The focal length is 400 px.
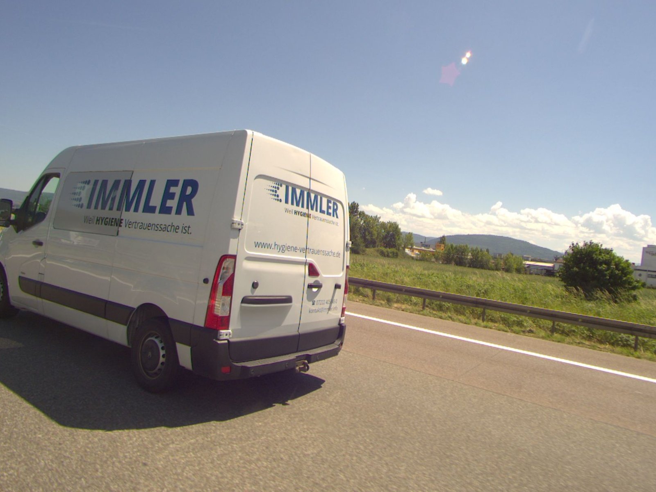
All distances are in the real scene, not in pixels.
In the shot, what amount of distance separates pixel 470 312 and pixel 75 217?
1233 cm

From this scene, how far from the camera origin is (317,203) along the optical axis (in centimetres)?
301

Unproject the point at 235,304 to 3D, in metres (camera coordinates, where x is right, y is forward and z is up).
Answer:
(-0.72, 3.24, -0.44)

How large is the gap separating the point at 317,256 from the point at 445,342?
634 centimetres

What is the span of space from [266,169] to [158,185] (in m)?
1.38

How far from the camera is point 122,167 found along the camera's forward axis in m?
4.56

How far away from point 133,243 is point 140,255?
179 mm

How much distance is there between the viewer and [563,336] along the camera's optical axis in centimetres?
1228

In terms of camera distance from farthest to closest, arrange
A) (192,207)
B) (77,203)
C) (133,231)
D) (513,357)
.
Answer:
(513,357)
(77,203)
(133,231)
(192,207)

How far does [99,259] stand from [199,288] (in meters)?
1.63

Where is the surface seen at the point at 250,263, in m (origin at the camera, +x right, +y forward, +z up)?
(-0.60, 3.21, -0.14)

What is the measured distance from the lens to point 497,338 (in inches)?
391

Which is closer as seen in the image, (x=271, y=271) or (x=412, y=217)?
(x=271, y=271)

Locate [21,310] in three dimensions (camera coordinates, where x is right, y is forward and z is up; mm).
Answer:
(-3930, 5473, -807)

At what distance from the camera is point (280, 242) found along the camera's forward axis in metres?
3.08

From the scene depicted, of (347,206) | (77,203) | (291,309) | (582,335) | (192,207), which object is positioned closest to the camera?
(291,309)

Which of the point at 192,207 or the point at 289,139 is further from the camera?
the point at 192,207

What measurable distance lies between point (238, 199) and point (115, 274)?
5.76ft

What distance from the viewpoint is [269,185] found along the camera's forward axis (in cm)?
325

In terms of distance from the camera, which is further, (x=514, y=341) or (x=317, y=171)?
(x=514, y=341)

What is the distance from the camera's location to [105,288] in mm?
4362

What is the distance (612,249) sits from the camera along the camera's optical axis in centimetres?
1530

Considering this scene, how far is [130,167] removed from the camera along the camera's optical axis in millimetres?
4484
